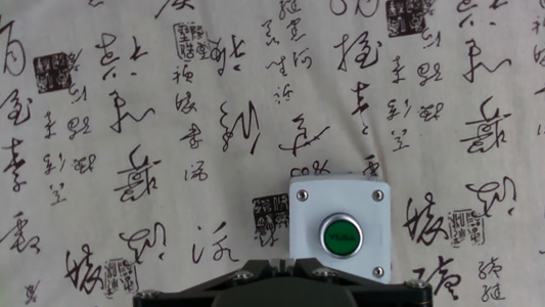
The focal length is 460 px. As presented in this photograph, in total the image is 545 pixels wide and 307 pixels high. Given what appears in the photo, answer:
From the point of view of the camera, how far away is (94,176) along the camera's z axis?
39.9cm

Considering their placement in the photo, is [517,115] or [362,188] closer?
[362,188]

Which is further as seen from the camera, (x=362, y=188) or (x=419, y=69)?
(x=419, y=69)

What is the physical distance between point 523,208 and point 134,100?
0.34m

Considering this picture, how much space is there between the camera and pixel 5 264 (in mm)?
405

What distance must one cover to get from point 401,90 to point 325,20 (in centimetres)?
8.5

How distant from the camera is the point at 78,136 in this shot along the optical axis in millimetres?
398

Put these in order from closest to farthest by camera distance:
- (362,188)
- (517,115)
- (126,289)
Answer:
(362,188), (517,115), (126,289)

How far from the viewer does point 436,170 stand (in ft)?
1.25

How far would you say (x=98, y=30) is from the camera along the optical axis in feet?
1.29

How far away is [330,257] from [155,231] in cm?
16.1

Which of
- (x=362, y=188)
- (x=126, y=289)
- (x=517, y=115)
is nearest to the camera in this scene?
(x=362, y=188)

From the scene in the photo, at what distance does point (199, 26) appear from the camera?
1.270 ft

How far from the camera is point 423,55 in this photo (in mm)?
377

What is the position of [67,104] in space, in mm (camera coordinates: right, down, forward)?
(-173, -41, 398)

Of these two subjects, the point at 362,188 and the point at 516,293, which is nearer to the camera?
the point at 362,188

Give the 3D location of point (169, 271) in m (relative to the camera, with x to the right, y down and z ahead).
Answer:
(-0.088, 0.101, 0.399)

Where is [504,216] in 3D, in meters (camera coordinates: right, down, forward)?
(0.193, 0.052, 0.380)

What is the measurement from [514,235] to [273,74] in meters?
0.24

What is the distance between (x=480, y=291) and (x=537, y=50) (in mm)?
205

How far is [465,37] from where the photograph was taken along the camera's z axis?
0.38 m

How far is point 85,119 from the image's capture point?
39.7 cm

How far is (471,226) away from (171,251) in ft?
0.83
